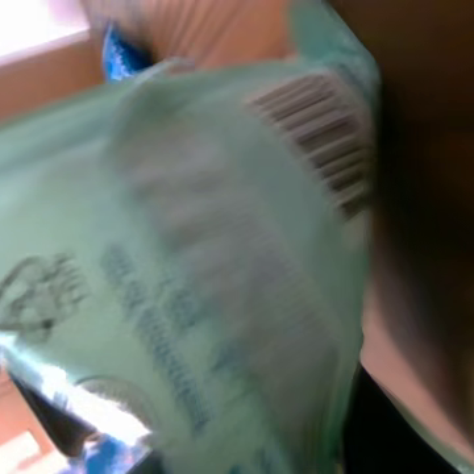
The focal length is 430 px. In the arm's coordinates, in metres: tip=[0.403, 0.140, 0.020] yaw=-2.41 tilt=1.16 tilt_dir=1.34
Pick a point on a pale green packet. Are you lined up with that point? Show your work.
Pale green packet: pixel (125, 237)
Where the gripper would land, going straight down: (396, 326)
Error right in the picture ≈ -0.017 m
Error up in the picture ≈ 0.048 m
Picture right, in the arm's axes = (cos(yaw), sin(yaw)) = (cos(-2.41), sin(-2.41)) = (-0.744, -0.668)
Picture up, in the arm's axes = (-sin(yaw), cos(yaw)) = (0.668, -0.744)
Move = error right × picture right + error up × picture up = -0.017 × (-0.744, -0.668) + 0.048 × (0.668, -0.744) = (0.045, -0.024) m
New position = tip + move = (0.403, 0.140) + (0.045, -0.024) = (0.448, 0.116) m
Length of the move = √(0.045² + (-0.024)²) = 0.051 m
Lined up (within 0.02 m)? 0.051 ≥ 0.02, so no
